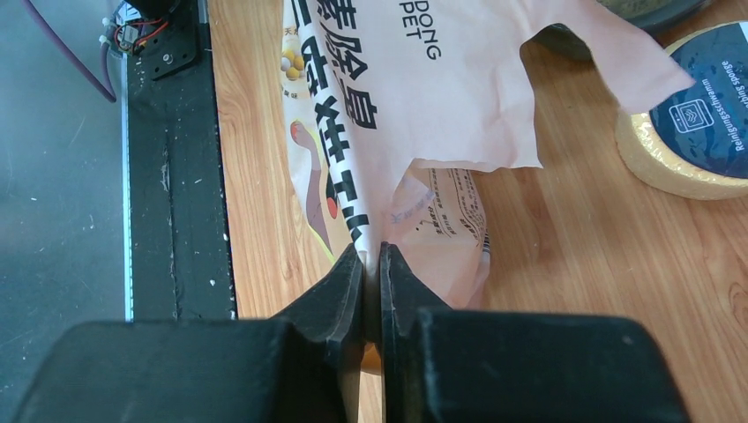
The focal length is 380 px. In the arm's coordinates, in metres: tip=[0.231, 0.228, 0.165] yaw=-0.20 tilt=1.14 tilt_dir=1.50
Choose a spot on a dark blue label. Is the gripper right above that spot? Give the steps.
Dark blue label: pixel (699, 119)
Going straight down, the gripper lands at: (421, 279)
Error right in the image ≈ 0.175 m
Error up in the image ≈ 0.084 m
Image right, in the arm's axes = (cos(yaw), sin(yaw)) = (cos(-0.20), sin(-0.20)) = (0.980, -0.199)
Image up, in the arm's axes = (-sin(yaw), cos(yaw)) = (0.199, 0.980)
Move = error right * image right + error up * image up = 0.175 * (0.980, -0.199) + 0.084 * (0.199, 0.980) = (0.188, 0.047) m
New position = tip + move = (0.231, 0.228) + (0.188, 0.047) = (0.419, 0.275) m
Length of the move = sqrt(0.188^2 + 0.047^2) = 0.194 m
Lined up (within 0.02 m)? 0.194 >= 0.02, so no
